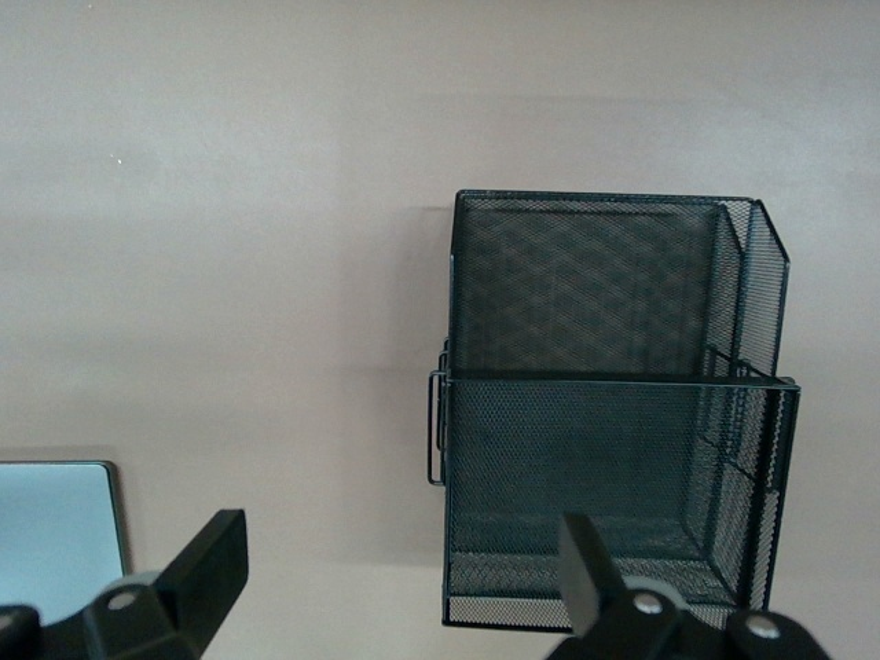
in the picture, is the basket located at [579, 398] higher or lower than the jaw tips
Higher

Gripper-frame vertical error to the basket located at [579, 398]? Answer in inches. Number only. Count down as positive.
1.9

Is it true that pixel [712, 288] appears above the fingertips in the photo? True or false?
True

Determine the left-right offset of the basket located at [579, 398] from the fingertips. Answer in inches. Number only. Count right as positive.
5.9

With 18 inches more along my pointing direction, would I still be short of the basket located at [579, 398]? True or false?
False

